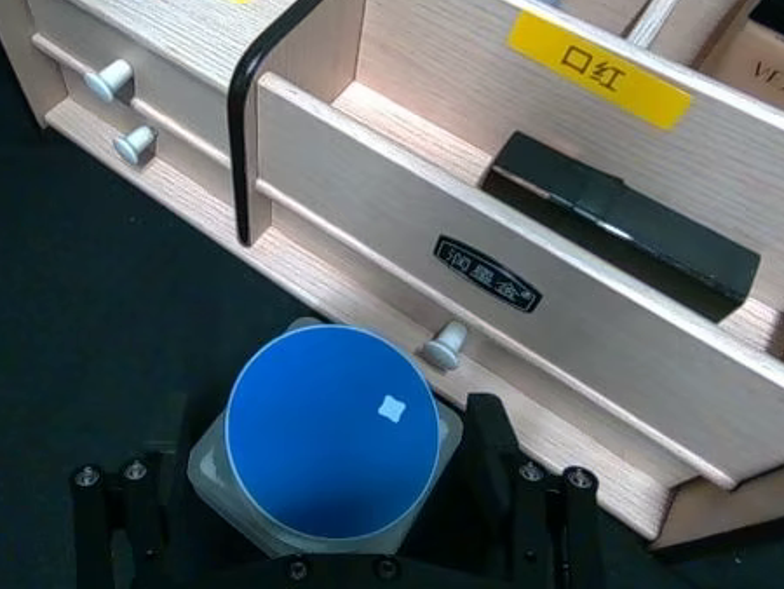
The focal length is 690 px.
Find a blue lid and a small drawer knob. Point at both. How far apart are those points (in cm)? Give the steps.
Blue lid: at (331, 417), depth ≈ 17.1 cm
Small drawer knob: at (115, 75), depth ≈ 22.6 cm
Offset across the image ≈ 11.7 cm
Depth offset = 22.6 − 17.1 = 5.5 cm
Straight-line distance = √(offset across the image² + depth offset²) = √(11.7² + 5.5²) = 12.9 cm
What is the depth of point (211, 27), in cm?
21.0
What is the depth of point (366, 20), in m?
0.226
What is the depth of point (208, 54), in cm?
20.3
